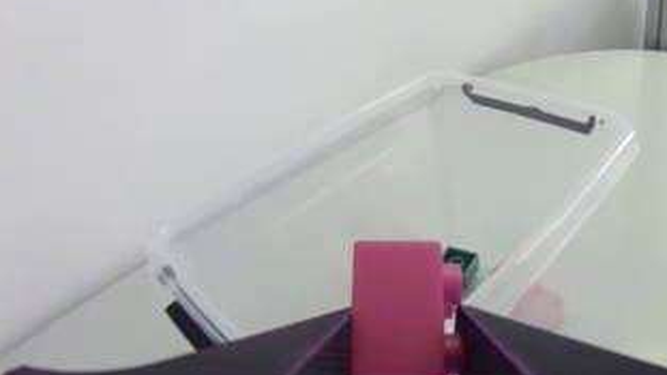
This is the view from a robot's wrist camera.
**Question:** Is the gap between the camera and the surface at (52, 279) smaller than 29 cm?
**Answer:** No.

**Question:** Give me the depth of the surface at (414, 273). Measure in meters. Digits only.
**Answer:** 0.102

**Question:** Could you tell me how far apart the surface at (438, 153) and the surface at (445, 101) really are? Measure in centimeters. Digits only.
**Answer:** 4.7

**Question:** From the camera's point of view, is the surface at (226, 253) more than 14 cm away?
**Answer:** Yes.

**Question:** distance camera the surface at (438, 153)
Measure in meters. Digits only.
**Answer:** 0.419

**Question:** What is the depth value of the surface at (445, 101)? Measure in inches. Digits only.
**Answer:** 15.7

